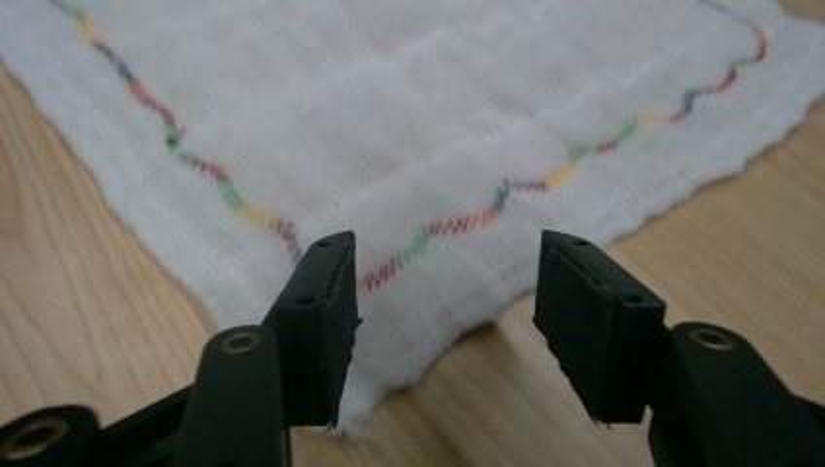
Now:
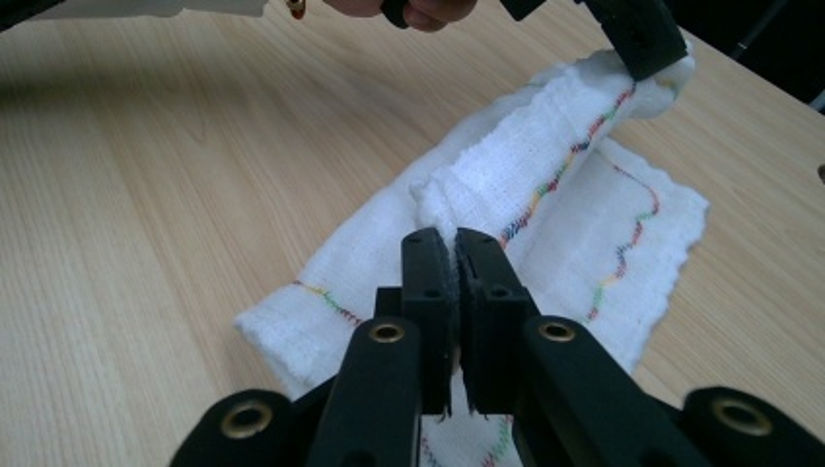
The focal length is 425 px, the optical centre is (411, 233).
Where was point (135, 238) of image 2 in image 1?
out of view
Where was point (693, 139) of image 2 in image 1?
out of view
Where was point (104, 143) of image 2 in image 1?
out of view
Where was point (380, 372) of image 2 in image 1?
on the gripper
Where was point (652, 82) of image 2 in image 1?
moved
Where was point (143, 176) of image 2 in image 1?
out of view
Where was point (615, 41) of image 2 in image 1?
moved
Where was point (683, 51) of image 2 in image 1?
moved
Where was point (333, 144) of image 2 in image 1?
out of view
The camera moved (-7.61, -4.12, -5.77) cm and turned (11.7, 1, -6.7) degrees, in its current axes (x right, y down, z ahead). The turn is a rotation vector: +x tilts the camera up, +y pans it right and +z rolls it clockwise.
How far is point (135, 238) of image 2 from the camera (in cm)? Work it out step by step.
In image 1: out of view, so can't triangulate
Depth by eye ≈ 19.1 cm
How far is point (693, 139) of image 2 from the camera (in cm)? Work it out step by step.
In image 1: out of view, so can't triangulate
Depth by eye ≈ 31.7 cm
